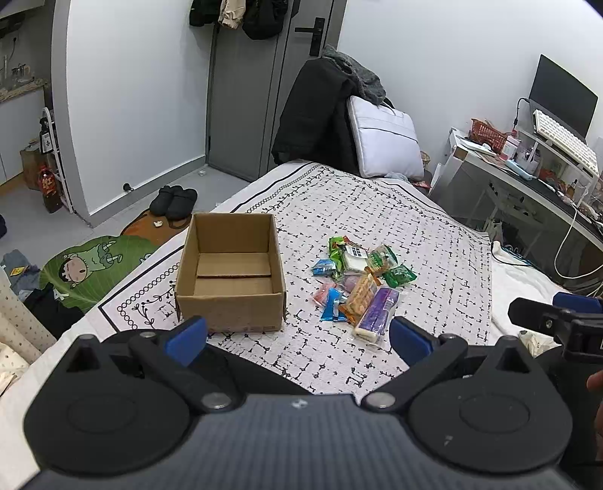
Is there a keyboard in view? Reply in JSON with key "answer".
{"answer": "yes"}

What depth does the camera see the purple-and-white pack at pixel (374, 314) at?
approx. 450 mm

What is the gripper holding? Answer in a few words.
nothing

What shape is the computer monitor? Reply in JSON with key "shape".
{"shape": "rectangular"}

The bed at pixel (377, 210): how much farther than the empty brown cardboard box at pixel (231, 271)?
approx. 231 mm

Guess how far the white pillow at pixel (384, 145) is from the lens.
approx. 872 mm

